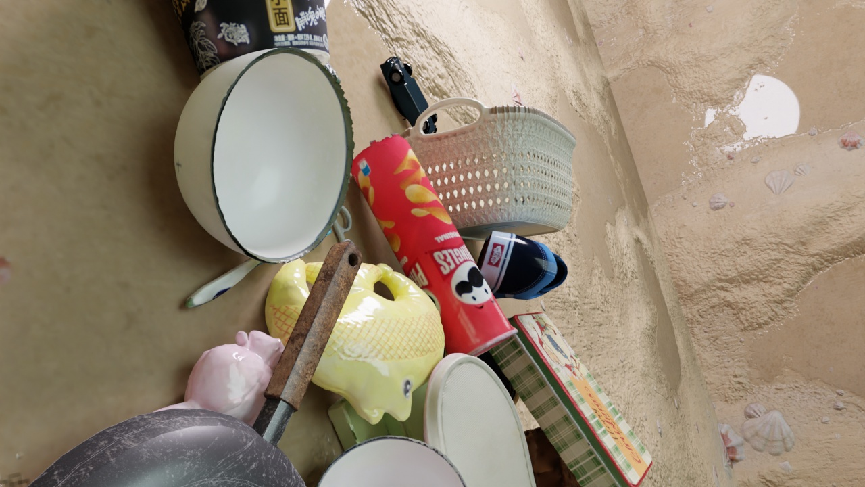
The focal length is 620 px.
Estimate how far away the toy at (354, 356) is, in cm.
51.8
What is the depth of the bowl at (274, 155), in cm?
45.9
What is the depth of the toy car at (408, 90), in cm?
79.5
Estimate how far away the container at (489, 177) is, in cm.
78.3
